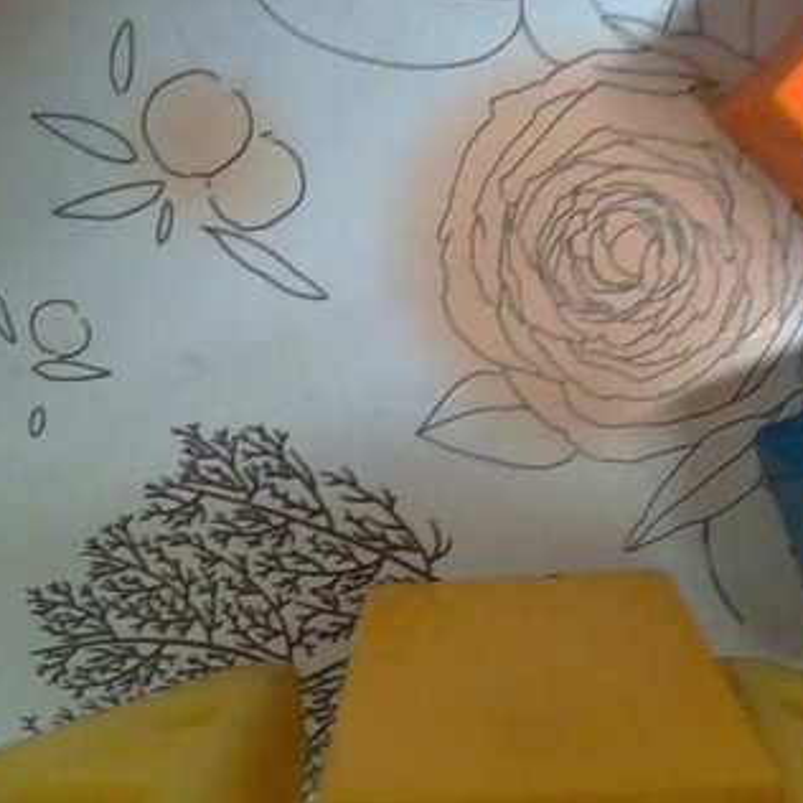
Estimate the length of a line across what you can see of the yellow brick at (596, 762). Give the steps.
Actual size: about 3.1 cm
Opposite edges: (329, 762), (768, 762)
Size in pixels = 768 - 329 = 439 px
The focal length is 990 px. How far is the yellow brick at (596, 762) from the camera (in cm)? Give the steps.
Depth = focal length * actual size / size in pixels = 990 * 3.1 / 439 = 7.0 cm
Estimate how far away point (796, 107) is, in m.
0.079
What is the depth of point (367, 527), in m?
0.102
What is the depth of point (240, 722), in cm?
7.7
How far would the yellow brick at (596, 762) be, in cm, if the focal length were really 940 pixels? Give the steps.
Depth = focal length * actual size / size in pixels = 940 * 3.1 / 439 = 6.6 cm
